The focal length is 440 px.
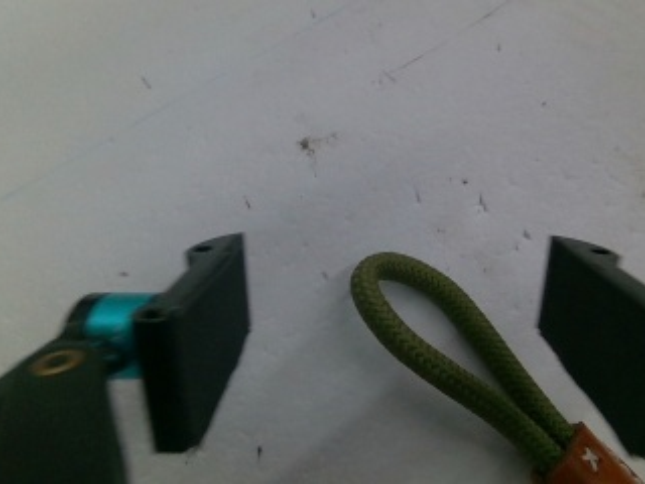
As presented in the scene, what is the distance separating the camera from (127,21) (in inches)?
6.34

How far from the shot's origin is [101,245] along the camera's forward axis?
12.9 cm

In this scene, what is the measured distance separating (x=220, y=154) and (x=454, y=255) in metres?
0.079

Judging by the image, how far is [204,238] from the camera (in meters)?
0.130

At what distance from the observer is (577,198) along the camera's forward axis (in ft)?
0.454

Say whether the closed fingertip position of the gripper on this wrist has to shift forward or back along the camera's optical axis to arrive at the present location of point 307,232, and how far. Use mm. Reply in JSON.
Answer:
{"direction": "forward", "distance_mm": 19}

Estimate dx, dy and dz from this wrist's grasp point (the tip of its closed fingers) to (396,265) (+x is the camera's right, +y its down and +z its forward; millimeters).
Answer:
(3, -1, 10)

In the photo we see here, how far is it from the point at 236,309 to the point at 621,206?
128mm

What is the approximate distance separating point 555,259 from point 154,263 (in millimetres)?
104

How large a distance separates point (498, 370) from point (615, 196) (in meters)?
0.075

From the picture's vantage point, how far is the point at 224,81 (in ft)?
0.499

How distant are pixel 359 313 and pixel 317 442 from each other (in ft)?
0.111

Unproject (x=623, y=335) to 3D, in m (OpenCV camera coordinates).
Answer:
(0.050, 0.016, 0.069)

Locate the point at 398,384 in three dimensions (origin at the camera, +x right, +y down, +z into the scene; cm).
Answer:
(2.0, 3.8, 11.6)

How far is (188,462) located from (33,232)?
0.078m

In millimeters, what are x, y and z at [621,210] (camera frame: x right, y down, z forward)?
(99, -10, 137)

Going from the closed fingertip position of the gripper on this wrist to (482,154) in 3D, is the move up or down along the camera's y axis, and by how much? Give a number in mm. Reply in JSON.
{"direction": "up", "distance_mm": 37}

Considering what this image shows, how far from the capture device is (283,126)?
0.146 metres

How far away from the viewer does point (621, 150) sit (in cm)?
14.6

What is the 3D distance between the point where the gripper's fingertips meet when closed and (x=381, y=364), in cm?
2.6

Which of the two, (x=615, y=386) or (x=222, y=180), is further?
(x=222, y=180)

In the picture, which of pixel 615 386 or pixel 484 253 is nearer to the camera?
pixel 615 386

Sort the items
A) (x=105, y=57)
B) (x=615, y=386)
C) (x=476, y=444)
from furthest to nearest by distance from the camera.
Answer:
(x=105, y=57), (x=476, y=444), (x=615, y=386)

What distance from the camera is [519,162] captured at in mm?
143

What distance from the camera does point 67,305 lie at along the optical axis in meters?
0.122

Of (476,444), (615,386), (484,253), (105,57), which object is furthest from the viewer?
(105,57)

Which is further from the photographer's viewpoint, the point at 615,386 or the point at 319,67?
the point at 319,67
